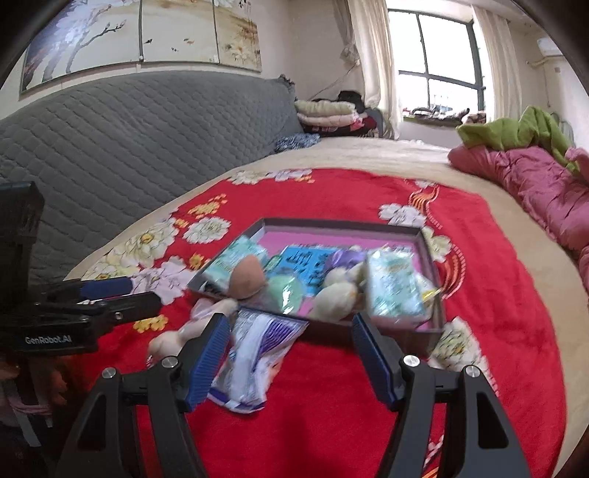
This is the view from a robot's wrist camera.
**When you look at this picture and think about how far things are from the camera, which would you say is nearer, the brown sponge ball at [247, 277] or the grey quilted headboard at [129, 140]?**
The brown sponge ball

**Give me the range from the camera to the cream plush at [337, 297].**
~21.6 centimetres

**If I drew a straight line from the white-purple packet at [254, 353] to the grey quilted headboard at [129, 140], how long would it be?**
~76.5 centimetres

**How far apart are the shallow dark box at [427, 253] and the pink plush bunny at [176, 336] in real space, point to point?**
~33.7 centimetres

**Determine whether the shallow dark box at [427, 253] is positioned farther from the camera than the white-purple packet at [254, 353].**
Yep

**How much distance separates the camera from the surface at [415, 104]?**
~237.8 centimetres

